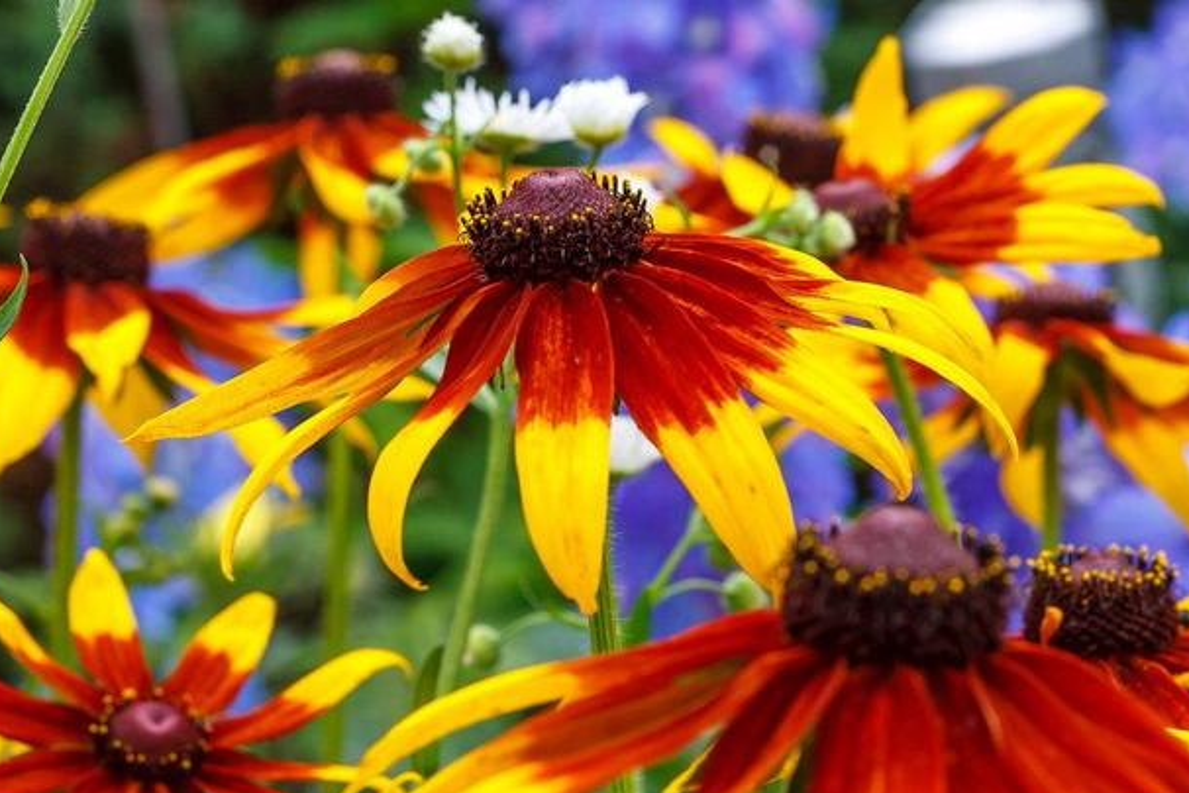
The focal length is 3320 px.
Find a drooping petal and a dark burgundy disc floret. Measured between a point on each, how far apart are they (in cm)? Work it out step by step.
Drooping petal: at (568, 436), depth ≈ 35.7 cm
Dark burgundy disc floret: at (897, 591), depth ≈ 33.6 cm
Difference in the image plane ≈ 3.7 cm
Depth difference = 35.7 − 33.6 = 2.1 cm
Total distance = √(difference in the image plane² + depth difference²) = √(3.7² + 2.1²) = 4.3 cm
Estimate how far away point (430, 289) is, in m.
0.40
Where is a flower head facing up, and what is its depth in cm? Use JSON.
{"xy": [593, 358], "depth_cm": 37.4}
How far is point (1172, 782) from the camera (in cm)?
31.7
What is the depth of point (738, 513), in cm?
35.3
